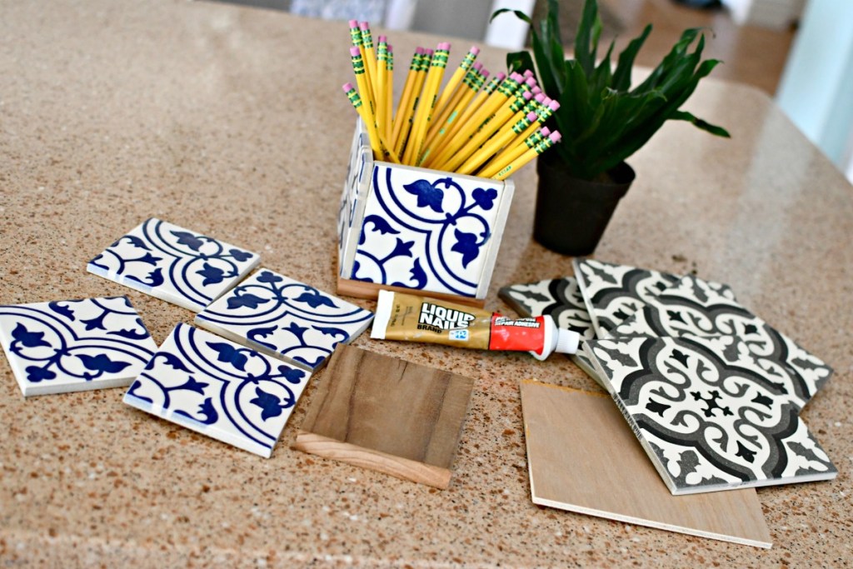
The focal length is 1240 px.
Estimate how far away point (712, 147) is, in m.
1.28
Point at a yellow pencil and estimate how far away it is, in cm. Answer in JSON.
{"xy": [426, 103], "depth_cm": 86.0}
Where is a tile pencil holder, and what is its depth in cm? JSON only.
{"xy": [418, 228], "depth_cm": 86.3}
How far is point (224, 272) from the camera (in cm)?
86.2
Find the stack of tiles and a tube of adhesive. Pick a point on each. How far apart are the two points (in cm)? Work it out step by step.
Stack of tiles: pixel (690, 375), depth ≈ 84.4 cm
Tube of adhesive: pixel (466, 326), depth ≈ 85.5 cm
Offset in the image plane ≈ 15.6 cm
Depth offset = 85.5 − 84.4 = 1.1 cm
Straight-line distance = √(offset in the image plane² + depth offset²) = √(15.6² + 1.1²) = 15.6 cm
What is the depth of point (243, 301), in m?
0.83
